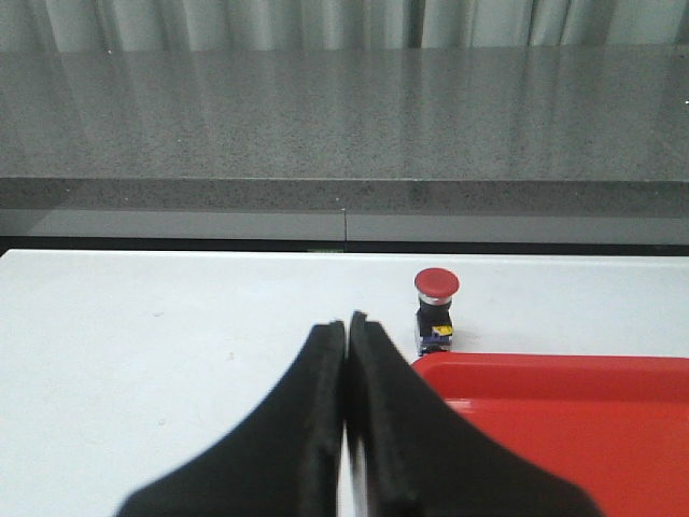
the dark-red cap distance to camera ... 45 cm
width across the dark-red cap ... 4 cm
